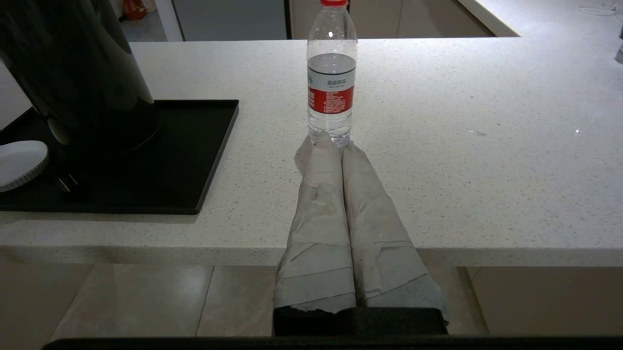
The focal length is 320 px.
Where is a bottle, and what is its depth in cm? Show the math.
Location: (332, 42)
Opposite edges: (307, 73), (355, 73)
Size in the image = 355 - 307 = 48 px
Real size ≈ 6.0 cm
Depth = focal length · real size / size in the image = 320 · 6.0 / 48 = 40.0 cm
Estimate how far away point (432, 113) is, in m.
0.528
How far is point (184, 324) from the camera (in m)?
1.079
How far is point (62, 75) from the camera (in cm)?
35.6
